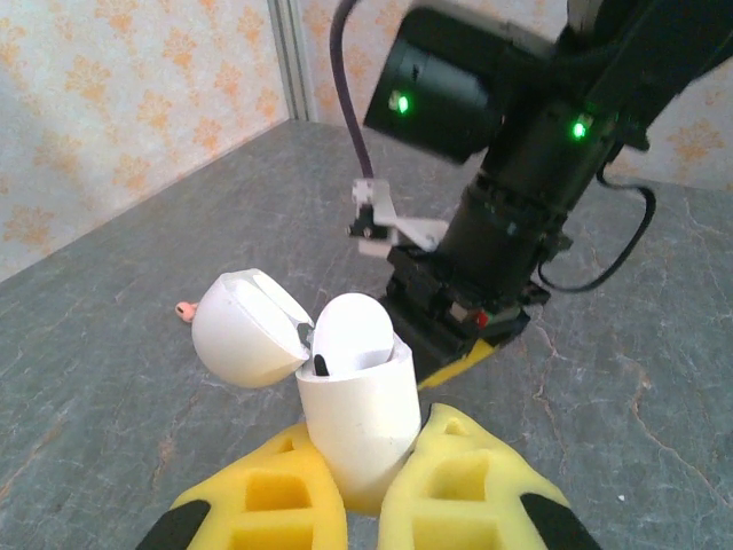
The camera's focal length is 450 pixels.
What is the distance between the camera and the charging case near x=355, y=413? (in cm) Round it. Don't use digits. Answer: Seven centimetres.
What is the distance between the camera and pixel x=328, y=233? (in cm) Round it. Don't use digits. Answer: Fifty-three centimetres.
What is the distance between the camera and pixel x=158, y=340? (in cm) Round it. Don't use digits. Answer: Forty-one centimetres.
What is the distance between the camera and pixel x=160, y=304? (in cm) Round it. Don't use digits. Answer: Forty-five centimetres.
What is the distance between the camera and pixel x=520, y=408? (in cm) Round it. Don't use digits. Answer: Thirty-three centimetres.
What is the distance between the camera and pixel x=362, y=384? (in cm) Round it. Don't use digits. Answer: Seven centimetres.
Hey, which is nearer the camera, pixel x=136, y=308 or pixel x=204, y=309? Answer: Pixel x=204, y=309.
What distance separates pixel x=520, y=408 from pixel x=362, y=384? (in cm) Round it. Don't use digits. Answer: Twenty-nine centimetres.
